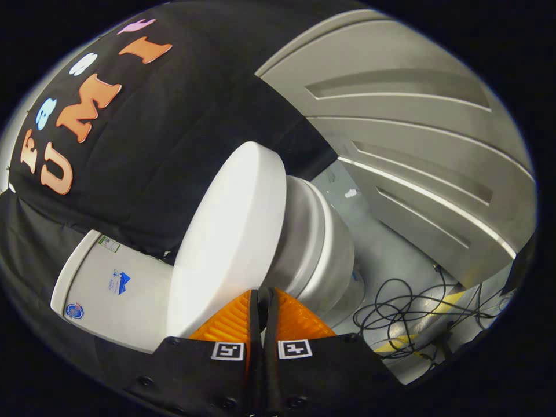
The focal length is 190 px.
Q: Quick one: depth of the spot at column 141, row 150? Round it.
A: 0.67 m
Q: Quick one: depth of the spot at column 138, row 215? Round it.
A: 0.88 m
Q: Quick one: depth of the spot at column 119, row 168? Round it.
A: 0.68 m
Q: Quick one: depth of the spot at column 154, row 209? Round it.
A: 0.89 m
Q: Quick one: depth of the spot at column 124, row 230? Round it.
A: 0.91 m
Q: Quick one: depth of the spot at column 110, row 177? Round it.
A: 0.68 m
